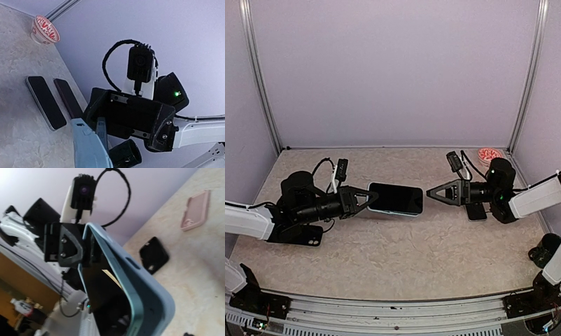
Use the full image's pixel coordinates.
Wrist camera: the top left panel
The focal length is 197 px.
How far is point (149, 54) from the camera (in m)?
0.26
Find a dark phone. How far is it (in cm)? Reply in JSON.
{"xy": [46, 102], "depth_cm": 46.8}
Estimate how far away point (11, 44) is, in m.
0.47
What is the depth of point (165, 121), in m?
0.25
